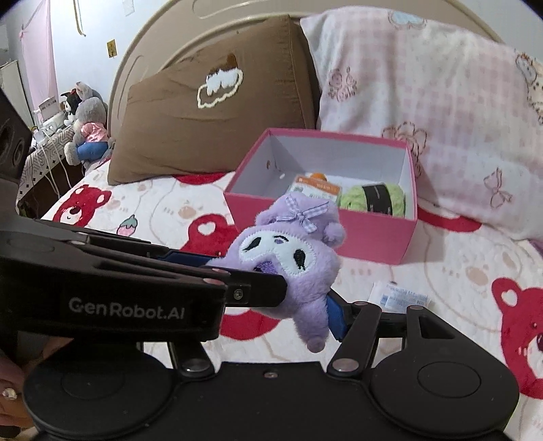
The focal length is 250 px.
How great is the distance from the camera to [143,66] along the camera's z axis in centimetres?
67.1

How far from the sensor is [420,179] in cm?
43.1

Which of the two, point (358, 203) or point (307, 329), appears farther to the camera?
point (358, 203)

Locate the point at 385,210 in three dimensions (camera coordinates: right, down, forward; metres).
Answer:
(0.182, -0.040, 0.370)

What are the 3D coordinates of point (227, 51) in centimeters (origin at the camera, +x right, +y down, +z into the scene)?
(-10.2, -43.7, 47.9)

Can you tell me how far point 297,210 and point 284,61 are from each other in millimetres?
456

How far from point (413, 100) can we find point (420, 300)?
354 mm

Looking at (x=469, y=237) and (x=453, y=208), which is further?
(x=453, y=208)

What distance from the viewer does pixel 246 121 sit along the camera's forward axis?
0.516 metres

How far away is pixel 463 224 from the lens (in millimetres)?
385

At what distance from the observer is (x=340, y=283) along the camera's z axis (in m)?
0.369

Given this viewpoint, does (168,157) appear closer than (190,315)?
No

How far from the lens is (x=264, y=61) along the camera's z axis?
451 mm

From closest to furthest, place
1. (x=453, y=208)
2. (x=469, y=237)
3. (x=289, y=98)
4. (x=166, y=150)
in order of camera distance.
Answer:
(x=469, y=237)
(x=453, y=208)
(x=289, y=98)
(x=166, y=150)

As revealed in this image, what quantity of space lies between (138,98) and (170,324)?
0.861 meters

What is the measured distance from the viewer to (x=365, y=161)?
0.468 meters

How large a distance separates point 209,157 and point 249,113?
0.485 feet

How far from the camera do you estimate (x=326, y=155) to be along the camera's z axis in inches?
19.39

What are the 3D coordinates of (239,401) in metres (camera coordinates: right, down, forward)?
(-0.007, 0.036, 0.047)

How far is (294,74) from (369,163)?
245 millimetres

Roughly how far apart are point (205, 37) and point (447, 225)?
75.5 centimetres

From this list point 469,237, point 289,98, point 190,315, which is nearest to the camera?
point 190,315

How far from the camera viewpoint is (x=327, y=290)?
0.422 ft
